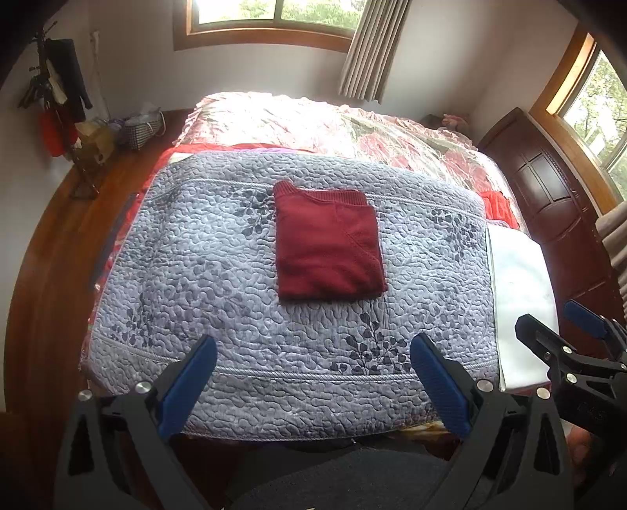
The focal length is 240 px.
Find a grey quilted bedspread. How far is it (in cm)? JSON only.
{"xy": [310, 370], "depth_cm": 45.5}
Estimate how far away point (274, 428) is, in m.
0.398
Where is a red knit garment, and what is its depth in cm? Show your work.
Position in the image: (327, 232)
Opposite edges: (276, 242), (378, 238)
Span in pixels = √((378 − 276)² + (242 − 238)²) = 102 px
True span ≈ 25.6 cm
Distance from the camera = focal length × true span ÷ span in pixels = 240 × 25.6 ÷ 102 = 60.2 cm
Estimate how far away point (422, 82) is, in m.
1.400
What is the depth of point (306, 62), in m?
1.373
